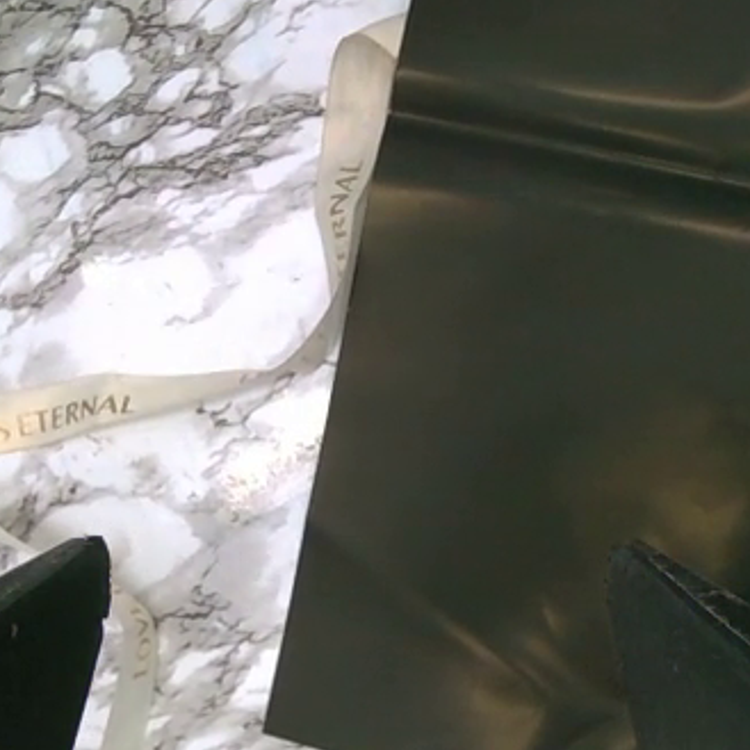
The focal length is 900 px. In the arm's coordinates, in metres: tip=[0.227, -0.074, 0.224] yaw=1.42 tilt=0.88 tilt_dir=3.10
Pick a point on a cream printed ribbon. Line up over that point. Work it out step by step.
Cream printed ribbon: at (78, 406)
Going straight down, the gripper lands at: (445, 494)
Gap right in the picture: about -0.155 m
Gap up in the picture: about 0.037 m
Picture right, in the arm's axes = (cos(yaw), sin(yaw)) = (cos(1.42), sin(1.42)) = (0.150, 0.989)
Picture up, in the arm's axes = (-sin(yaw), cos(yaw)) = (-0.989, 0.150)
Move = gap right * picture right + gap up * picture up = -0.155 * (0.150, 0.989) + 0.037 * (-0.989, 0.150) = (-0.060, -0.148) m
New position = tip + move = (0.227, -0.074) + (-0.060, -0.148) = (0.167, -0.222) m
Length of the move = sqrt((-0.060)^2 + (-0.148)^2) = 0.160 m
Already lined up (within 0.02 m)? 0.160 >= 0.02, so no
